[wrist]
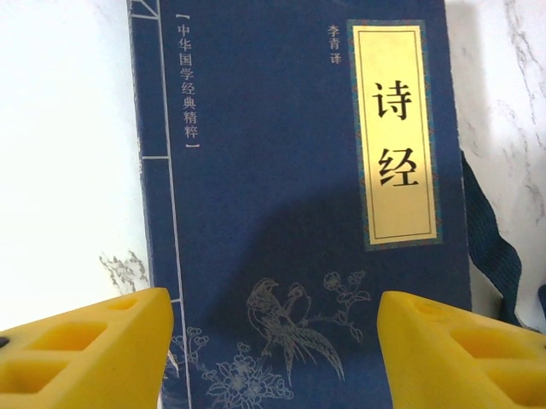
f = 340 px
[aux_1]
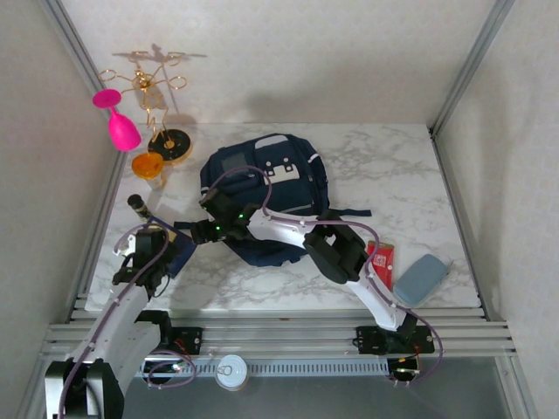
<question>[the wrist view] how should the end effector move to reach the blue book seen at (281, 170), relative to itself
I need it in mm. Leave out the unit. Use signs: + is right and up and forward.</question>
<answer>2, 21, 47</answer>
